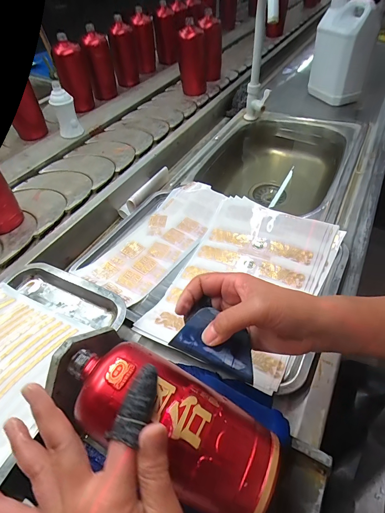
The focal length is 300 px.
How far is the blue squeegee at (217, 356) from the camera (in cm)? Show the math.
Edges: (168, 343), (252, 383)
Actual span ≈ 8.5 cm
Span in pixels = sqrt((252 - 168)^2 + (383 - 343)^2) = 93 px
Distance from the camera = focal length * actual span / span in pixels = 300 * 8.5 / 93 = 27.4 cm
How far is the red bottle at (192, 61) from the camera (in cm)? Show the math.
Edges: (190, 17), (193, 96)
Actual span ≈ 24.9 cm
Span in pixels = sqrt((193 - 190)^2 + (96 - 17)^2) = 79 px
Distance from the camera = focal length * actual span / span in pixels = 300 * 24.9 / 79 = 94.6 cm
